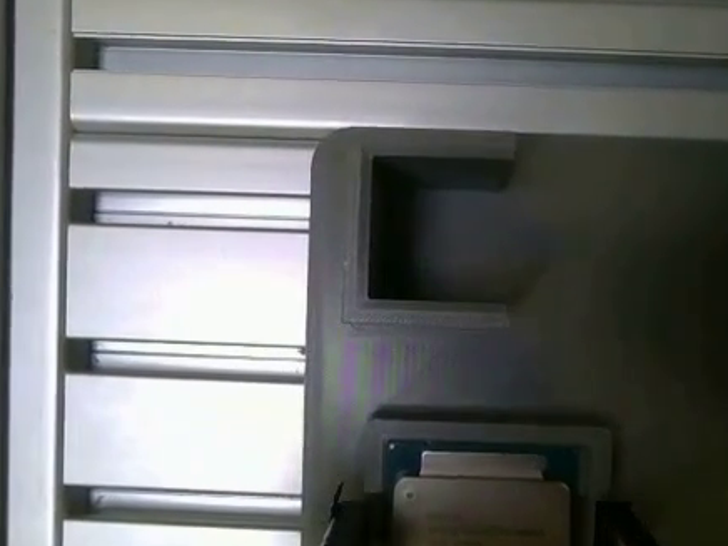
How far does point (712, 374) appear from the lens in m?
0.155

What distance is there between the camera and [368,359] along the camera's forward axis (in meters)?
0.165

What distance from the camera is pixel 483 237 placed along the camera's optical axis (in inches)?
6.43

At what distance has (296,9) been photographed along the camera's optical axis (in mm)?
177

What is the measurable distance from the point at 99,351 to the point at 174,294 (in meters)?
0.026

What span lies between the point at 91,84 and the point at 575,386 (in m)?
0.147

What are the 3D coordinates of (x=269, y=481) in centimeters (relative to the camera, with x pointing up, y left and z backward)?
(-5.5, 2.5, -17.4)

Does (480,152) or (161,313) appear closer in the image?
(480,152)

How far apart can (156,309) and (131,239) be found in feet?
0.064

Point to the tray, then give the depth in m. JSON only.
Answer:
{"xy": [448, 366], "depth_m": 0.162}

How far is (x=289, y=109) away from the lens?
176mm

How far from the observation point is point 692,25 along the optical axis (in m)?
0.164

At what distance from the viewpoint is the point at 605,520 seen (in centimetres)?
14.1

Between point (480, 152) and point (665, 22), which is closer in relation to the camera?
point (480, 152)

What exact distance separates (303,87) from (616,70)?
3.18 inches

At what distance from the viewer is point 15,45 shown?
0.608ft

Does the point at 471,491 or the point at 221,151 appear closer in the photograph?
the point at 471,491

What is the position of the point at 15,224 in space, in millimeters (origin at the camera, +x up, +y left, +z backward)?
(12, 91, -183)
